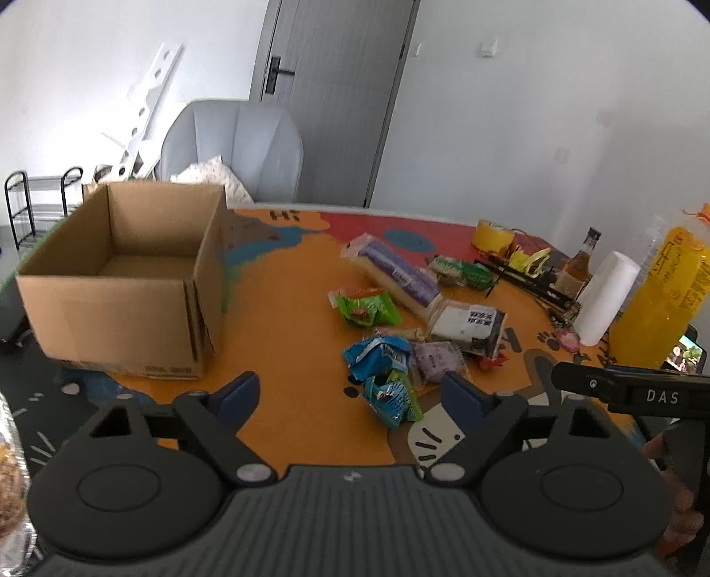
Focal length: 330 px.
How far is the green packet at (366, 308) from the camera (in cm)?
34.7
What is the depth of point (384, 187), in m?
1.978
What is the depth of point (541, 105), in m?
0.825
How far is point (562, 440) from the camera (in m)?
0.064
